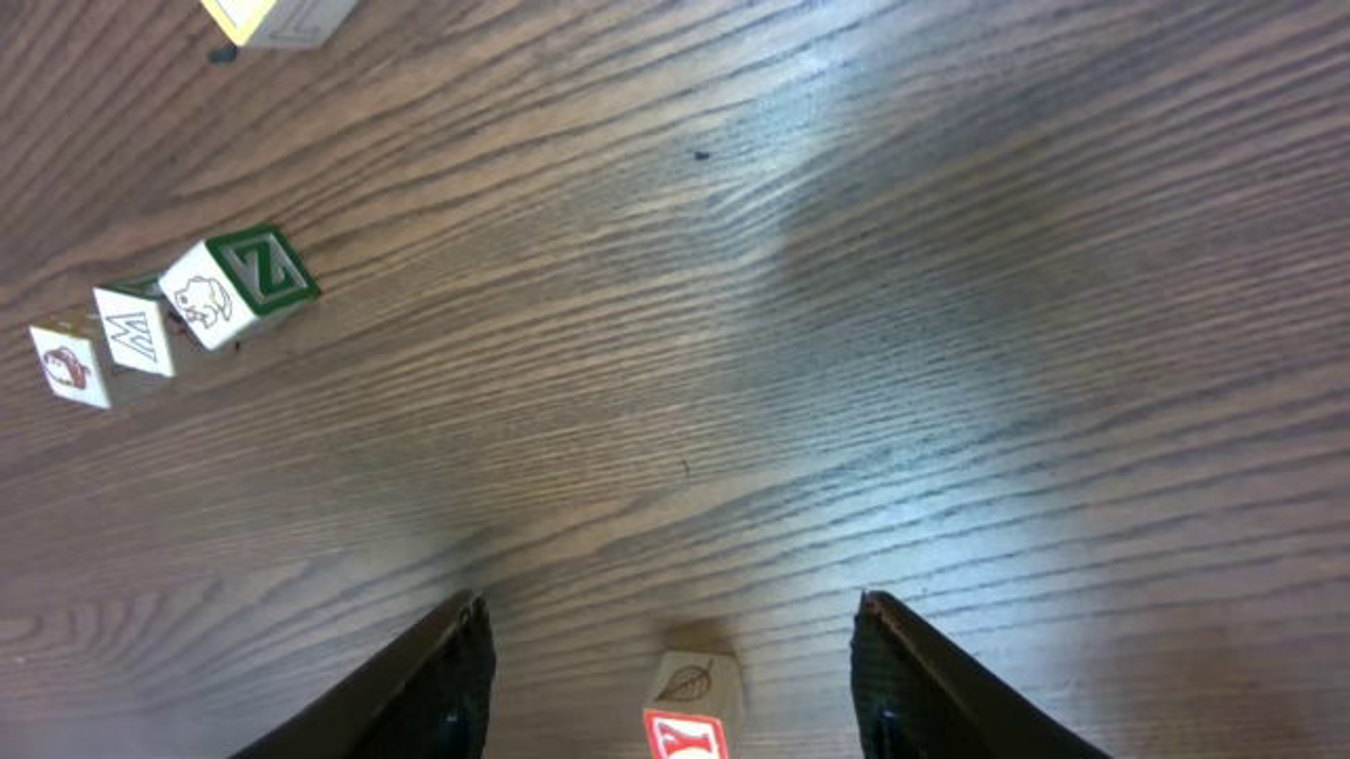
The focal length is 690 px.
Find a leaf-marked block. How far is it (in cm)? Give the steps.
Location: (237, 285)
Endpoints: (183, 319), (290, 248)
Size in pixels = √((290 - 183)² + (319 - 248)²) = 128 px
Actual size ≈ 4.2 cm
Distance = focal length × actual size / size in pixels = 690 × 4.2 / 128 = 22.6 cm
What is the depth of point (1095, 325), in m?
0.18
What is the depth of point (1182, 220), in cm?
16.6
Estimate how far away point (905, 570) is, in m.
0.23
